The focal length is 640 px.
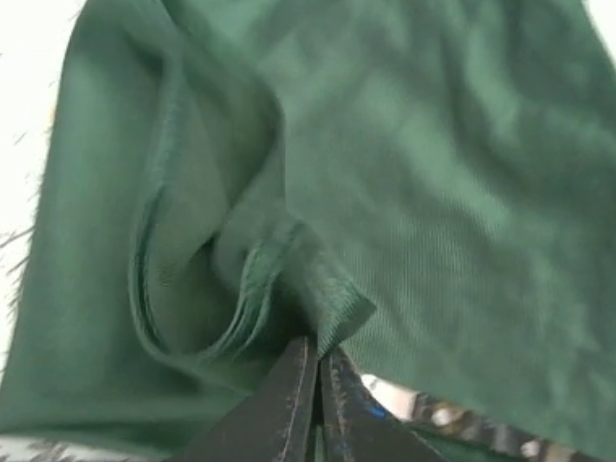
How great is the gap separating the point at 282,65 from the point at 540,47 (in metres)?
0.147

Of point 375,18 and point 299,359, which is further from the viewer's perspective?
point 375,18

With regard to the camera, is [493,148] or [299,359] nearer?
[299,359]

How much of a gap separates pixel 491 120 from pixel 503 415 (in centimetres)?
13.6

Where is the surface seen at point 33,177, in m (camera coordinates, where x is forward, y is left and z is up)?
(0.213, 0.091, 0.017)

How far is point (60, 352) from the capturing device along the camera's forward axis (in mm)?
194

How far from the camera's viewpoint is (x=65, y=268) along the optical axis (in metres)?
0.203

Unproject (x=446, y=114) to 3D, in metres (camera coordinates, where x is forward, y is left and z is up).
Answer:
(0.291, -0.063, 0.052)

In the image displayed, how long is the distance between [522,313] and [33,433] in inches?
7.97

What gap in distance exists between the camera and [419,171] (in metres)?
0.277

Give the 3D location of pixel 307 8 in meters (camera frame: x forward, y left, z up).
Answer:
(0.275, 0.000, 0.093)

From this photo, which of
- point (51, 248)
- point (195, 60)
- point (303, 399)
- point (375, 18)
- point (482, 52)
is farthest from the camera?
point (482, 52)

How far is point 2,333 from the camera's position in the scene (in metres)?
0.197

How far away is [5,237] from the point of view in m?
0.205

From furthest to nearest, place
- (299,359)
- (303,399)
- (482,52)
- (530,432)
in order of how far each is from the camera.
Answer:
(482,52)
(530,432)
(299,359)
(303,399)

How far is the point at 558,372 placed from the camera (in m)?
0.280

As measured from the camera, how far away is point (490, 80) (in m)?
0.308

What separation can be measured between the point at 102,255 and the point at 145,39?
0.268ft

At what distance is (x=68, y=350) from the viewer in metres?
0.195

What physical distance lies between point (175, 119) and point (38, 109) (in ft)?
0.150

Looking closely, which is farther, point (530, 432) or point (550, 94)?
point (550, 94)

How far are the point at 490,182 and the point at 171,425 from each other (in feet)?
0.584

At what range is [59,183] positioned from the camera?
0.212m
